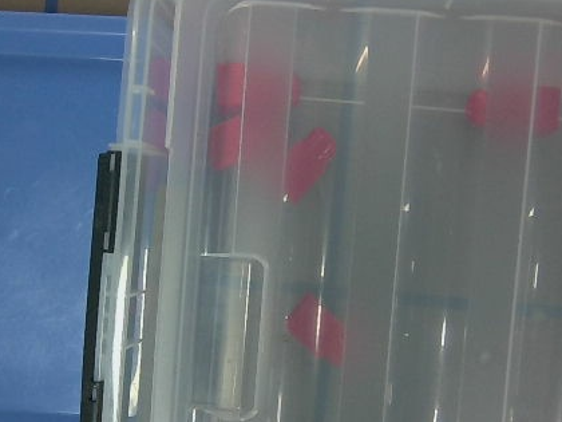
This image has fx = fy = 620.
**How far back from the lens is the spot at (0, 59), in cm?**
About 48.4 centimetres from the camera.

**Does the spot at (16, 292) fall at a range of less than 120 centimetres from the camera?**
Yes

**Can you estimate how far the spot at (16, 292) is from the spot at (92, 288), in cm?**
Somewhere around 17.9 centimetres.

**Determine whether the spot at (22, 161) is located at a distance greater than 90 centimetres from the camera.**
No

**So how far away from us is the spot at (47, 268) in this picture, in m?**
That's 0.485 metres.

